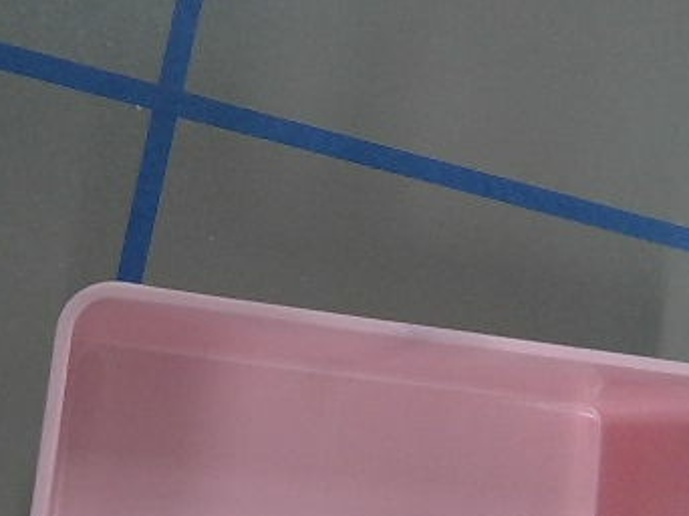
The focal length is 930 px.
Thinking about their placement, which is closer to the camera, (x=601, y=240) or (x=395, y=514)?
(x=395, y=514)

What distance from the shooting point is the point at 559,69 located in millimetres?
427

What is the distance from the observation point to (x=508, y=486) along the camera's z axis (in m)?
0.391

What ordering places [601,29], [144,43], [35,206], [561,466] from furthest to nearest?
[601,29], [561,466], [144,43], [35,206]

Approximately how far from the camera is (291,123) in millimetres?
382

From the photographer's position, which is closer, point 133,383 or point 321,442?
point 133,383

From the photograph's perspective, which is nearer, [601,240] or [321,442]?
[321,442]

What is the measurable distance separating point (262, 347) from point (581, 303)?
15.6cm

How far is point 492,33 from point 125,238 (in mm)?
183

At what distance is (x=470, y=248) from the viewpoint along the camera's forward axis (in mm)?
401

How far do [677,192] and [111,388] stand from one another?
0.266 m

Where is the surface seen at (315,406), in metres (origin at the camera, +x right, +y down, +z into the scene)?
(-0.011, 0.059, 0.366)

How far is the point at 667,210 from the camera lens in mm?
437

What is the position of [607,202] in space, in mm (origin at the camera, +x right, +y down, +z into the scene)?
(114, -23, 427)

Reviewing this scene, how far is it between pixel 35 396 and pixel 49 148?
0.308ft

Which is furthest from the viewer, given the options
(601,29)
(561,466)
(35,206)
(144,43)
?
(601,29)

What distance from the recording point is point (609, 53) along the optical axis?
43.7 cm

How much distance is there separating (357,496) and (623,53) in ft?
0.757

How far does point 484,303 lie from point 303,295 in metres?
0.079

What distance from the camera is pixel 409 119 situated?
1.313 ft

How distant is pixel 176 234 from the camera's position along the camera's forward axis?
14.15 inches

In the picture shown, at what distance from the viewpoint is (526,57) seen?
1.387ft

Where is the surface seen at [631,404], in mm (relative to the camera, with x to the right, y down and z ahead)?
(113, 58, 382)
